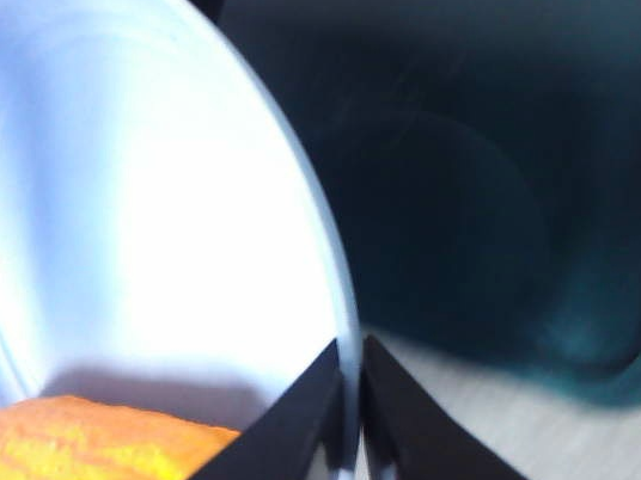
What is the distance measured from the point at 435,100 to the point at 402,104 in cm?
1.3

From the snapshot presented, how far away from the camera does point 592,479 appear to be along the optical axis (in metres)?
0.17

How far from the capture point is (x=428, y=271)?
19.3cm

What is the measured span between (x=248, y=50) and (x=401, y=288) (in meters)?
0.12

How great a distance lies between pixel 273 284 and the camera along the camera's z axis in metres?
0.15

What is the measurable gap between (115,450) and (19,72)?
0.12m

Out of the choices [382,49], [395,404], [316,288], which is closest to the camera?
[395,404]

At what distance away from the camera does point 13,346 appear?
0.21 meters

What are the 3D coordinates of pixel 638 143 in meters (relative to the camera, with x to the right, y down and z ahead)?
(0.095, -0.029, 0.157)

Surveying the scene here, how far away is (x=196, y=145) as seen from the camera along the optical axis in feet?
0.50

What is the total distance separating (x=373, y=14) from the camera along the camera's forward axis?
0.661ft

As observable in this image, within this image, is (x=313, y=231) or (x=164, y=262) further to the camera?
(x=164, y=262)

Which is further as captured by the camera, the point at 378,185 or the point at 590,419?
the point at 378,185

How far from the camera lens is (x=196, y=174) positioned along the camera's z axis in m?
0.15

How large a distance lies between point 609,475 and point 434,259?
8.7 centimetres

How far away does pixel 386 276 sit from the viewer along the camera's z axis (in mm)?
202

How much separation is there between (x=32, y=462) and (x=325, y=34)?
176 millimetres

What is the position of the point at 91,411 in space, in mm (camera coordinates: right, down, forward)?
(-69, 52, 169)

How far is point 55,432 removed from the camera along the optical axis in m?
0.16

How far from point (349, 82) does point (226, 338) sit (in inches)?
4.28

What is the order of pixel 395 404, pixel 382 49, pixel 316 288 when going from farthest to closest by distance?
pixel 382 49 > pixel 316 288 > pixel 395 404

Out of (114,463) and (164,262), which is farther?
(164,262)

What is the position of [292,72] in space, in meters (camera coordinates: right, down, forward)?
(-0.012, -0.070, 0.222)
